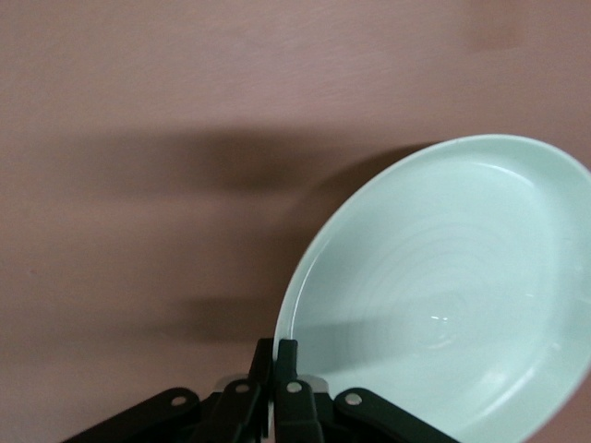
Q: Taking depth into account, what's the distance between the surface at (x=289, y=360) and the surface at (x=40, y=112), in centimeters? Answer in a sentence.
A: I get 15.0 centimetres.
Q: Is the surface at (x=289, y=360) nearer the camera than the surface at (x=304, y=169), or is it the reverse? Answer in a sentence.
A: I'd say the surface at (x=289, y=360).
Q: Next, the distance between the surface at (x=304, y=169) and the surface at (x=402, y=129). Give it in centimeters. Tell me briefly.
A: Best guess: 4.8 centimetres.
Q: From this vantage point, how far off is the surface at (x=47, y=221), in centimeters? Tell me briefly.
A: 17.0 centimetres from the camera.
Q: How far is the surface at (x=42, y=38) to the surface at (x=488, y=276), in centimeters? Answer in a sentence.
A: They're about 22.4 centimetres apart.
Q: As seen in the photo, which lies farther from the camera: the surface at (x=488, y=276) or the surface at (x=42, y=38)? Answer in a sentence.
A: The surface at (x=488, y=276) is deeper.
